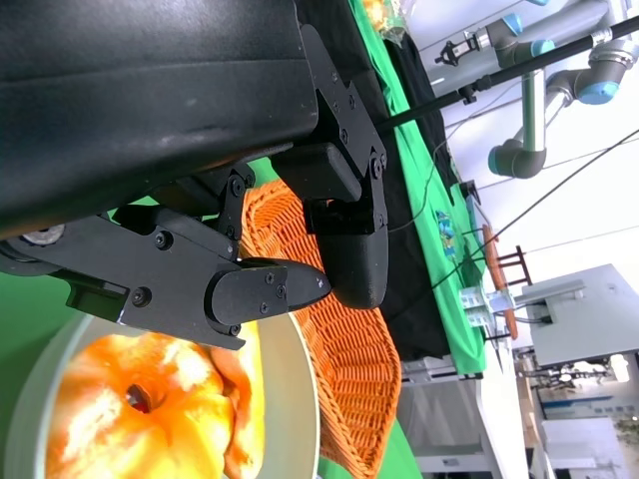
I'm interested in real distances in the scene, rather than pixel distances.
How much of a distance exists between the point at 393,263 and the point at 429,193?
0.717ft

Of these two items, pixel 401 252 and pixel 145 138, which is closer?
pixel 145 138

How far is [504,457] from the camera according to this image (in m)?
1.140

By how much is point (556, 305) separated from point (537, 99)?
74.3cm

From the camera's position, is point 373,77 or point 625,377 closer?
point 373,77

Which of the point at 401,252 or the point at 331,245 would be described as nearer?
the point at 331,245

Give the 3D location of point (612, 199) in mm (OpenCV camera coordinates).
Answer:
(1353, -193, 1818)

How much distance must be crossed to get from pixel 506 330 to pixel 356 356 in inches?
33.52

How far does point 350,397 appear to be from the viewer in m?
0.473

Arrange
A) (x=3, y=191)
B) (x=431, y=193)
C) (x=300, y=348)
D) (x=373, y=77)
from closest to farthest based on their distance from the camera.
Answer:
1. (x=3, y=191)
2. (x=300, y=348)
3. (x=373, y=77)
4. (x=431, y=193)

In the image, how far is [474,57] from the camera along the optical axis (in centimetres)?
150.3

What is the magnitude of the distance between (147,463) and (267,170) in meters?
0.380

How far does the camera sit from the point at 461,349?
3.282 feet

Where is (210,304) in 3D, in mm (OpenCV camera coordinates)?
(-29, 16, 99)

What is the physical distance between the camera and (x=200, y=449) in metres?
0.221

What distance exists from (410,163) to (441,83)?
2.749ft

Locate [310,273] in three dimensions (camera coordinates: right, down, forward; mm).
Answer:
(-6, 12, 143)

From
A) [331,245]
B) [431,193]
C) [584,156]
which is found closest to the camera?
[331,245]

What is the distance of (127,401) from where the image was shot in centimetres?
20.7

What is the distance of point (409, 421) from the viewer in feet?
8.140

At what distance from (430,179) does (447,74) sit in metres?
0.735

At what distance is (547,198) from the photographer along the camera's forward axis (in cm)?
190.6

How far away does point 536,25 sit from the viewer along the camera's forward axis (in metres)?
1.406
